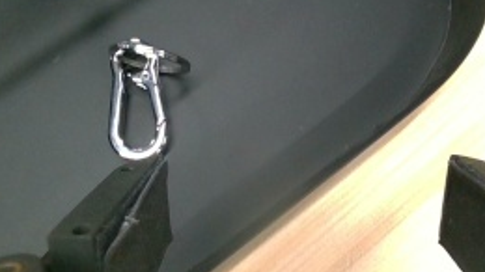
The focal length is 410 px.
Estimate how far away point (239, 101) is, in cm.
17.2
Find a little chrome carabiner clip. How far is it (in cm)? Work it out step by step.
Pixel: (142, 62)
Endpoints: (121, 155), (154, 46)
Size in the image = sqrt((154 - 121)**2 + (155 - 46)**2) = 114 px
Physical size ~ 4.8 cm
Depth = focal length * physical size / size in the image = 410 * 4.8 / 114 = 17.3 cm
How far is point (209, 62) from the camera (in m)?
0.17
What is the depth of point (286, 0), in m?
0.18
